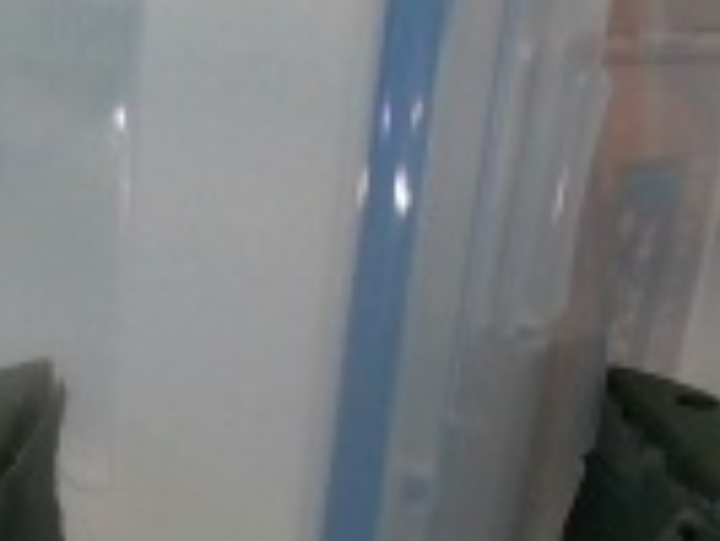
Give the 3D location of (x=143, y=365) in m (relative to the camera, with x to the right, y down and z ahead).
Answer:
(-0.020, 0.009, 0.105)

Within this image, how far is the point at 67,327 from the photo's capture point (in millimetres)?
115

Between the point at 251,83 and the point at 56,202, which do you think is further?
the point at 56,202

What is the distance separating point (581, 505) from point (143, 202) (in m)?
0.050

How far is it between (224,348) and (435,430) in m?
0.019

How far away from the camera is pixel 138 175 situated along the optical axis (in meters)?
0.104

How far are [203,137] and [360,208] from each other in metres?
0.018

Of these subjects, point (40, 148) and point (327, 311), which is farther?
point (40, 148)

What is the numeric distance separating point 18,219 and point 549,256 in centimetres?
5.8

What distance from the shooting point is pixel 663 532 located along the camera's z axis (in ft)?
0.298

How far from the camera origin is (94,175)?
110 mm

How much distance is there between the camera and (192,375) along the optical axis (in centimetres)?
9.9

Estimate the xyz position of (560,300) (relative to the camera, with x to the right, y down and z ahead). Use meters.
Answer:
(0.015, 0.003, 0.096)

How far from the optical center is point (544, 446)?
10.3cm

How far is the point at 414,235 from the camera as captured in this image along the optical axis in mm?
84

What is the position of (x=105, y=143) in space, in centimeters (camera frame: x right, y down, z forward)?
(-2.3, -1.2, 10.8)

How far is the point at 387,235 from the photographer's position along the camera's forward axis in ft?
0.278

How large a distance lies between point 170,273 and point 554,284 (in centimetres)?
3.2

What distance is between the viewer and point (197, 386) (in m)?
0.098

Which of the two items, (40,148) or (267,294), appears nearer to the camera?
(267,294)

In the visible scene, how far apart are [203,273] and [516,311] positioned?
1.00 inches
